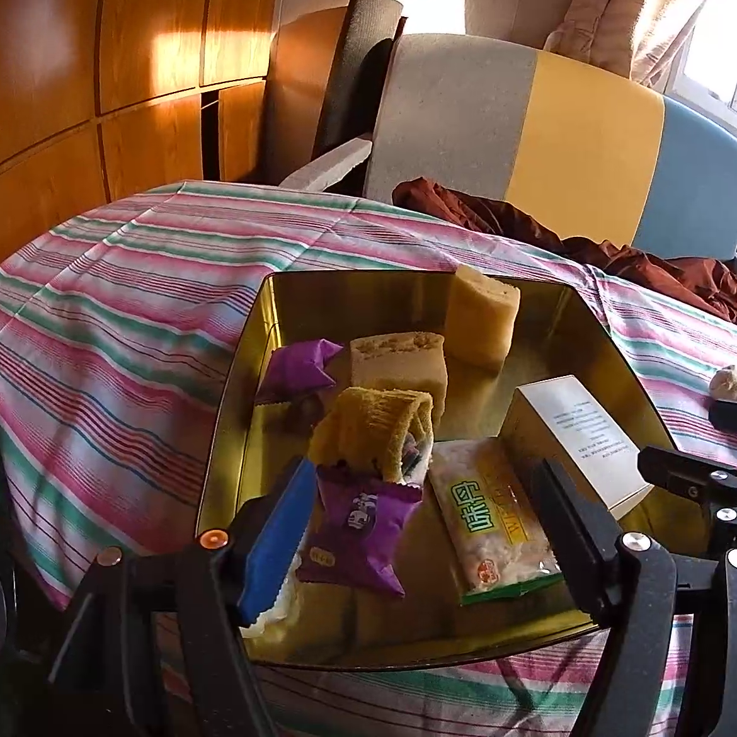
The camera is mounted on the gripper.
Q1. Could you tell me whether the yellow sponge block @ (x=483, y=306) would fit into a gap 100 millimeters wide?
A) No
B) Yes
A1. B)

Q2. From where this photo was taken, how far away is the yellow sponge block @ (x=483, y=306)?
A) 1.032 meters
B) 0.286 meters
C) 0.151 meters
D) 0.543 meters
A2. B)

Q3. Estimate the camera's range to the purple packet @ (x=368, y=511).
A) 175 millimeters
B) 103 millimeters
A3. A)

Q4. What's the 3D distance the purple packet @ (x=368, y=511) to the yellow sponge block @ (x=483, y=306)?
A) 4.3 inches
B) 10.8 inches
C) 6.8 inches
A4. C)

